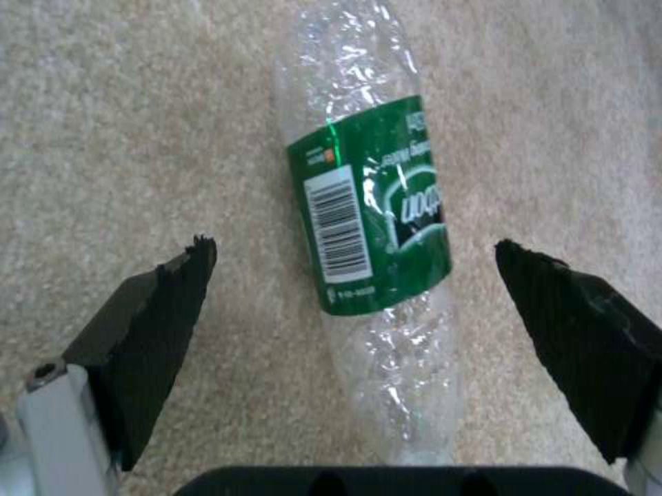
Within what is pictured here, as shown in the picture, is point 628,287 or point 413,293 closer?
point 413,293

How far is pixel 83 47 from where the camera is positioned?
0.126 metres

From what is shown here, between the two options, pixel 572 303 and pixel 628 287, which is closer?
pixel 572 303

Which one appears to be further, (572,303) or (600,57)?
(600,57)

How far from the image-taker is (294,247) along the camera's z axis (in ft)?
0.540

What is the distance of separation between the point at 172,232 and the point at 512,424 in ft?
0.774

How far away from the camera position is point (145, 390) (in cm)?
7.7

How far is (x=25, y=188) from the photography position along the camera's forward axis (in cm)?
11.3

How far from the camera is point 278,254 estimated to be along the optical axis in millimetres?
160

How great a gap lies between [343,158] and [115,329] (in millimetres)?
79

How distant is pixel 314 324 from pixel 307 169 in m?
0.064

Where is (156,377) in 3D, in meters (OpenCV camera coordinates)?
(-0.043, 0.023, 0.081)

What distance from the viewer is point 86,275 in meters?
0.121

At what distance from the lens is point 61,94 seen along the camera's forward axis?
12.1 cm

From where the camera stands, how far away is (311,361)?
163mm

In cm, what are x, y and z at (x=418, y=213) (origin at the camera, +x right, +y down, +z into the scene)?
(3.1, -1.0, 12.3)

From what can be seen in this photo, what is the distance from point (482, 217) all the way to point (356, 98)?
157 millimetres

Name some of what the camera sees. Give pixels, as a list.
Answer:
- clear plastic bottle (376, 226)
